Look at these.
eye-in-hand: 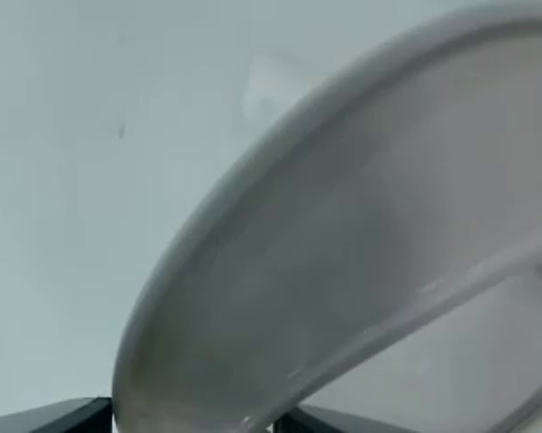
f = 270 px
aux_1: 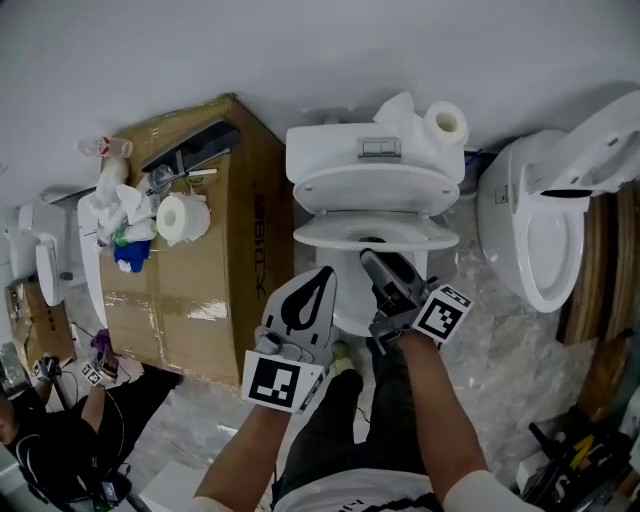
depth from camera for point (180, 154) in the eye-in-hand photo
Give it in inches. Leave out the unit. 17.4
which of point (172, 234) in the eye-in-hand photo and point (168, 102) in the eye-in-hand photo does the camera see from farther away point (172, 234) in the eye-in-hand photo
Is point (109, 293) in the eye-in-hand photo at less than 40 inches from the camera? Yes.
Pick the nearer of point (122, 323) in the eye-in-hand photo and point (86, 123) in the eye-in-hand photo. point (86, 123) in the eye-in-hand photo
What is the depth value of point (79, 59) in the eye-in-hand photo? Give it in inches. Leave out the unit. 15.0
